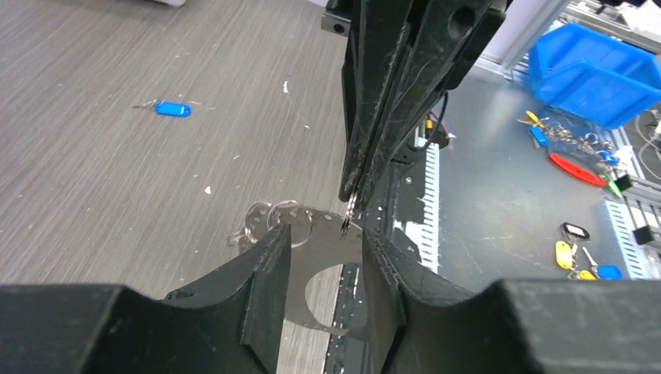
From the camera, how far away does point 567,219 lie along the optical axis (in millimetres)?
567

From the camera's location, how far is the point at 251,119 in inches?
20.14

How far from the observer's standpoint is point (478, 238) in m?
0.50

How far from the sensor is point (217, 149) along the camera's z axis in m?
0.47

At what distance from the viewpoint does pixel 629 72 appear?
761mm

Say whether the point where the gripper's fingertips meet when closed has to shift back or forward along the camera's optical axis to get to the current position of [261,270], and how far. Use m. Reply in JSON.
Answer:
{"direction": "back", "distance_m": 0.059}

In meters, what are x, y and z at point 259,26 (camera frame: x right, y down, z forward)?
(-0.134, -0.310, 0.637)

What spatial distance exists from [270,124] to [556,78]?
0.60 meters

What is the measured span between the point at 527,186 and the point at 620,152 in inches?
12.02

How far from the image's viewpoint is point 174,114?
479 millimetres

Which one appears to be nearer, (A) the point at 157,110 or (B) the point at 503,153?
(A) the point at 157,110

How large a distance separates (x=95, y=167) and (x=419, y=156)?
0.46m

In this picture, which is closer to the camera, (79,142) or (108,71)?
(79,142)

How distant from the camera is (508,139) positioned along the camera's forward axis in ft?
2.10

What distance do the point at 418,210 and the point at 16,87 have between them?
1.872ft

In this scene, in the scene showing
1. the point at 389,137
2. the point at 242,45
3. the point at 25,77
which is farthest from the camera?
the point at 242,45

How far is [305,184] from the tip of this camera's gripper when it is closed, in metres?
0.33

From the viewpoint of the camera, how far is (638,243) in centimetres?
58.1

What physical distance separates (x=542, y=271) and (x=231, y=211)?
454 millimetres

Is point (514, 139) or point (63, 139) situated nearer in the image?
point (63, 139)

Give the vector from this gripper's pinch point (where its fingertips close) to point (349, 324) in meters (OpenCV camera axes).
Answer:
(0.025, 0.139, 0.240)

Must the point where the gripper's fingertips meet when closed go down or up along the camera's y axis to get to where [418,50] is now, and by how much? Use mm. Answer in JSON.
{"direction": "up", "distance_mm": 67}

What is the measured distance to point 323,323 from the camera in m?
0.38

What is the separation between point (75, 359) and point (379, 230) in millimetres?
447

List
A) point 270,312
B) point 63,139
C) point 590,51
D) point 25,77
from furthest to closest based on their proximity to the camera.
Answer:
point 590,51 → point 25,77 → point 63,139 → point 270,312

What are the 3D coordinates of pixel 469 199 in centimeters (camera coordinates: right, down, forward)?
(22.2, 1.6, 53.6)

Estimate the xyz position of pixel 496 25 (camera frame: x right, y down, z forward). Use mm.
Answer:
(68, -68, 138)
